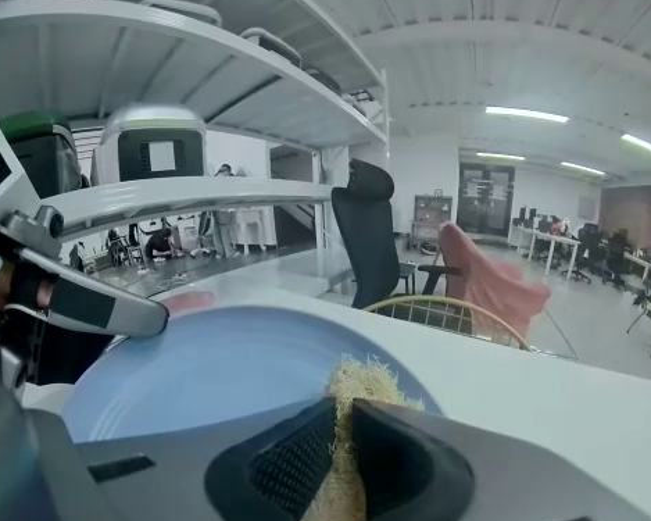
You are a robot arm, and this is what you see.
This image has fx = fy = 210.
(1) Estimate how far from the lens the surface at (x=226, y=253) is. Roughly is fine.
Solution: 3.7 meters
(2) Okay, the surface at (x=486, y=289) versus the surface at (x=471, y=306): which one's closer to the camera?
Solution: the surface at (x=471, y=306)
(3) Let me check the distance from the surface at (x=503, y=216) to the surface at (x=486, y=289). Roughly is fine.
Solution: 4.5 meters
